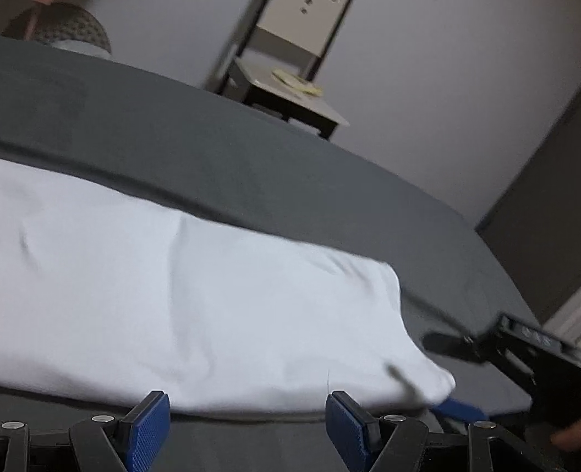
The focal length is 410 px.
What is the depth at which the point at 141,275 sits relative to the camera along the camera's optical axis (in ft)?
0.760

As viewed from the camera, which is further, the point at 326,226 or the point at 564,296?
the point at 564,296

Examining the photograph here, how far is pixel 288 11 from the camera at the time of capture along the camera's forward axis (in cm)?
151.9

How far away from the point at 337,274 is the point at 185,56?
153.7 cm

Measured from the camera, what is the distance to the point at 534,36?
190.3cm

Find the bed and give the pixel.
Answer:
(303, 182)

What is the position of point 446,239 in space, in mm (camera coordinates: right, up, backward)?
(285, 1, -721)

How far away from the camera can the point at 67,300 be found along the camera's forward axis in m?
0.190

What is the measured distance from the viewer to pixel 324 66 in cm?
178.0

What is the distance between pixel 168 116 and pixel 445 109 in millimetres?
1950

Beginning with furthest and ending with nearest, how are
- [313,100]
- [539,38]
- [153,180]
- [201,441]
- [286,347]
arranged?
[539,38] → [313,100] → [153,180] → [286,347] → [201,441]

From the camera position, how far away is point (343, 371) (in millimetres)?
267

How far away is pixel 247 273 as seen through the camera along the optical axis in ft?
0.955

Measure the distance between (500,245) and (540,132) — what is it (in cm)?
82.6

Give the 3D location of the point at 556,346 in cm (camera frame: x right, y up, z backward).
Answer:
(19.3, -6.9, -24.4)

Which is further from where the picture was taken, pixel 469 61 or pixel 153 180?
pixel 469 61

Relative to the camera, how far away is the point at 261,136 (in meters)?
0.600

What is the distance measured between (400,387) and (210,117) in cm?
43.2
